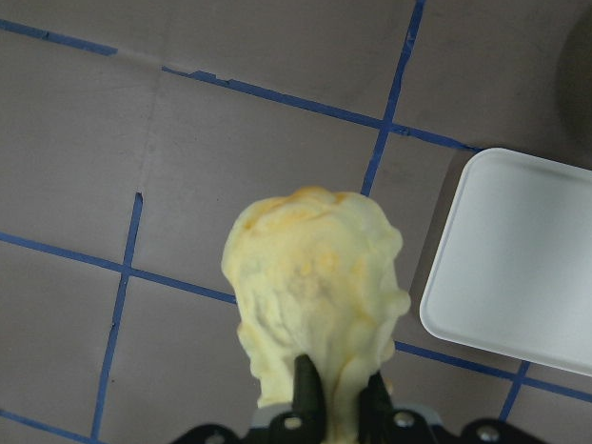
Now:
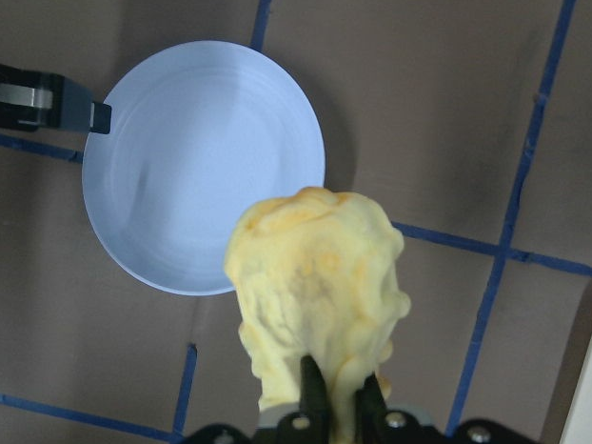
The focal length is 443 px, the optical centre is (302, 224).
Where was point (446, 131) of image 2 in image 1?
[344, 22]
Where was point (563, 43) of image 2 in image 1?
out of view
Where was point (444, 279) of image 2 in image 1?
[339, 147]
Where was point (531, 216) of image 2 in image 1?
[410, 97]
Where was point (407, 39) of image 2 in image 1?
out of view
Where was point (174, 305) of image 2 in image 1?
[128, 160]
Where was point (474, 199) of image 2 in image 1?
[364, 81]
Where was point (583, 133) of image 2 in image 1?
[455, 28]
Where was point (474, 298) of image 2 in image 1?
[362, 163]
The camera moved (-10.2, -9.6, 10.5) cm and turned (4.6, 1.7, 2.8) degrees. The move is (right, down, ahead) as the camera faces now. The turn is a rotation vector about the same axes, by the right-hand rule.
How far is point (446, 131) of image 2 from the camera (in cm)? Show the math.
Same point in image 1: (344, 22)
Lens distortion: small
Without the rotation = (344, 22) rotated by (-4.6, -1.7, -2.8) degrees = (321, 62)
Disparity in x = 321 − 446 = -125 px
Pixels from centre = 321 − 302 = 19 px
Depth = (focal length × move right − pixels from centre × move ahead) / disparity = (443 × (-10.2) − 19 × 10.5) / (-125) = (-4518.6 − 199.5) / (-125) = -4718.1 / (-125) = 37.7 cm
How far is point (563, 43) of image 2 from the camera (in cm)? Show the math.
Same point in image 1: out of view, so can't triangulate
Depth by eye ≈ 36.2 cm
